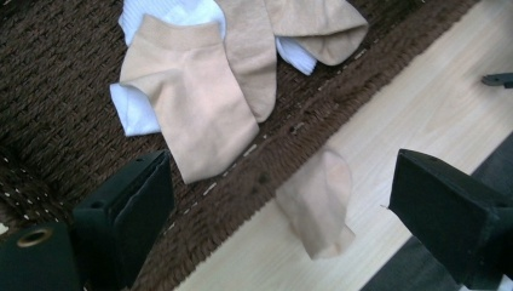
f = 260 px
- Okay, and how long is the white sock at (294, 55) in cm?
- about 4.5 cm
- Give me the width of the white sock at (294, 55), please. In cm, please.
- about 1.9 cm
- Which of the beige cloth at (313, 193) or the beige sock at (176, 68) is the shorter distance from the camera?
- the beige sock
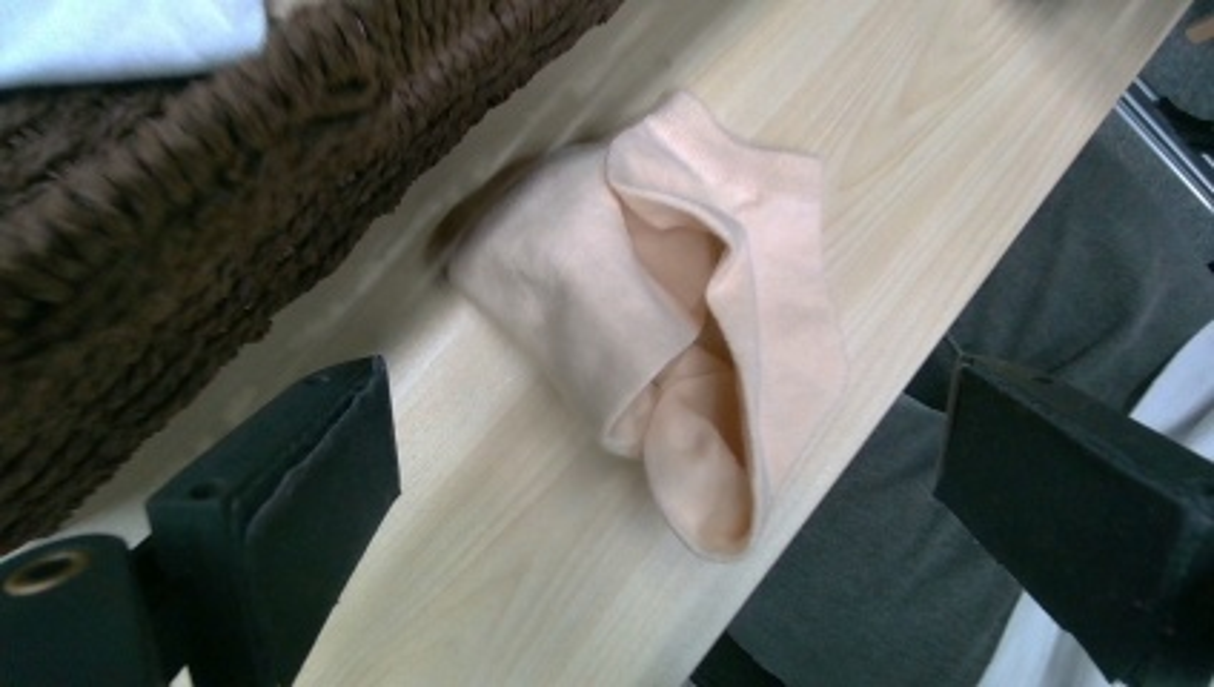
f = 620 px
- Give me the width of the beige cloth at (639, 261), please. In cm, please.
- about 13.0 cm
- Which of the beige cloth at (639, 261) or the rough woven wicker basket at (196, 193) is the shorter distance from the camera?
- the rough woven wicker basket
